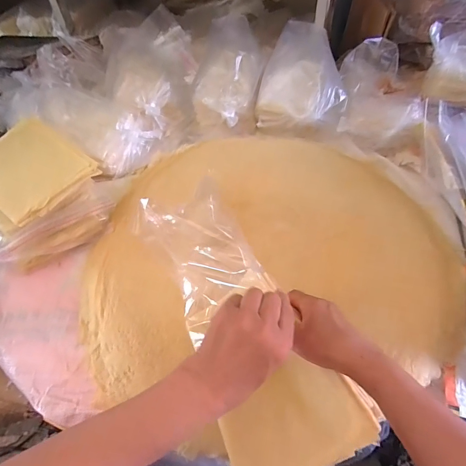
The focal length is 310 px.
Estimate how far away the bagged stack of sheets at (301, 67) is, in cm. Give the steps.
Edge pixels: (300, 21), (300, 125)
Real span ≈ 24.2 cm
Span in the image = 125 - 21 = 104 px
Depth = focal length * real span / span in the image = 310 * 24.2 / 104 = 72.1 cm
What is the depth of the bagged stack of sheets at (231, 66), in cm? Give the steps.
Edge pixels: (236, 14), (221, 133)
Real span ≈ 28.5 cm
Span in the image = sqrt((236 - 221)^2 + (133 - 14)^2) = 120 px
Depth = focal length * real span / span in the image = 310 * 28.5 / 120 = 73.6 cm
